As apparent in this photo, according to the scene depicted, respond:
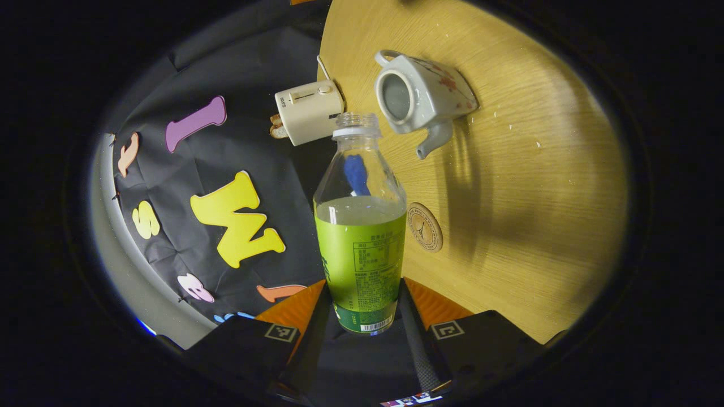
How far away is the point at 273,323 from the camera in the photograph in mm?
73

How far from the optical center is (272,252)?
23.36 inches

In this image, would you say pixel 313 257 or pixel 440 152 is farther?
pixel 313 257

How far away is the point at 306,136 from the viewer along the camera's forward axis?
17.48 inches

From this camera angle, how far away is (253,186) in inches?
20.59

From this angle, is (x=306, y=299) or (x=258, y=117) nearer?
(x=306, y=299)

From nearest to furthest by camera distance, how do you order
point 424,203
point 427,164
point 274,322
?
point 274,322
point 427,164
point 424,203

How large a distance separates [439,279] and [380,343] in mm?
666

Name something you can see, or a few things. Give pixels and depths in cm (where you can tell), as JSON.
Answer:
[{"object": "water bottle", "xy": [360, 249]}, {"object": "blue cloth", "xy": [356, 174], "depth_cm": 9.9}]

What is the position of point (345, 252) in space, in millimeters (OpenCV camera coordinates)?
(-9, 28, 96)

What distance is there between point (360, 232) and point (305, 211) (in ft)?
1.71

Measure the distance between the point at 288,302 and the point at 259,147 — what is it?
583mm

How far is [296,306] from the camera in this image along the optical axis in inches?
3.79

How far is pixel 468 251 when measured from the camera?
8.26 inches

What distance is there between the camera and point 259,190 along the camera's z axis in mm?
532

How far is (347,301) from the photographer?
10.8 cm

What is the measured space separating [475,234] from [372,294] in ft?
0.51

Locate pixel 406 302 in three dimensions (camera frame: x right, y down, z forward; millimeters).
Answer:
(31, 75, 106)
